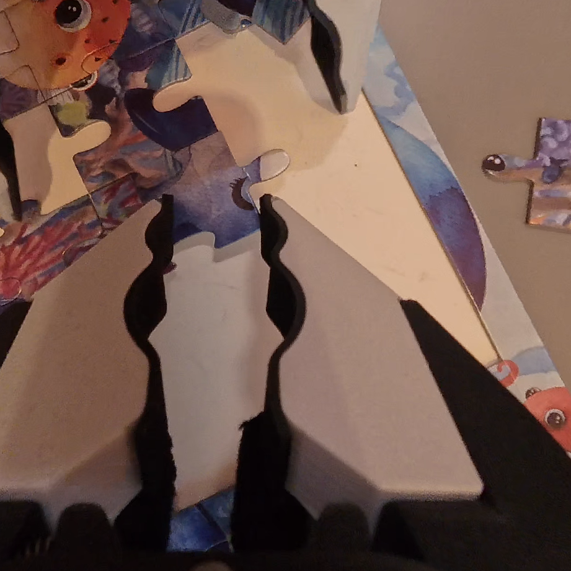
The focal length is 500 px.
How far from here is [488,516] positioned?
2.63 inches

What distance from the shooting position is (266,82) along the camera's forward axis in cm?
15.7

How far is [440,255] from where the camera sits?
0.537 ft

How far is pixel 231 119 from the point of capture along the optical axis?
6.14 inches

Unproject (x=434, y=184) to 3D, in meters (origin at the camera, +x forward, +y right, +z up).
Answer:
(0.163, 0.045, 0.033)

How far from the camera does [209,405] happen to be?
6.19 inches

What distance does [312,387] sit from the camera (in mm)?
79

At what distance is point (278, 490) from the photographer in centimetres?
15.9

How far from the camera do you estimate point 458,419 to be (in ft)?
0.254

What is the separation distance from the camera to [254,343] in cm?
15.8
